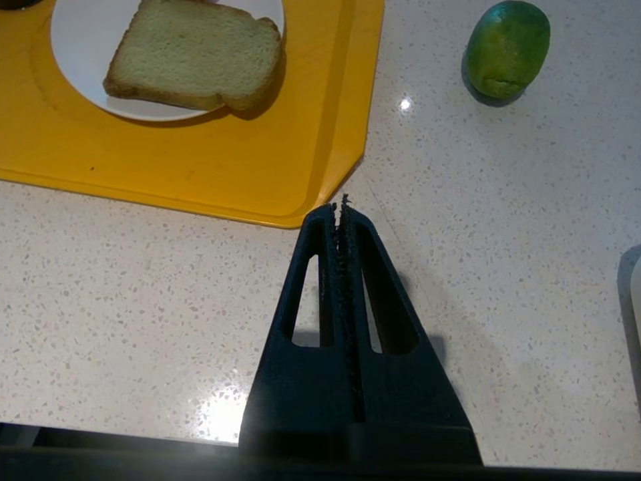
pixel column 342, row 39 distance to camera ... 37 centimeters
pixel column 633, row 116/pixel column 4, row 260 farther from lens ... pixel column 633, row 116
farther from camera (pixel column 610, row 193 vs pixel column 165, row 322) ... pixel column 610, row 193
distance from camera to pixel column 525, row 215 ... 36 centimeters
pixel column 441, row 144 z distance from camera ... 38 centimeters
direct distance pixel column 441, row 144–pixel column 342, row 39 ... 12 centimeters
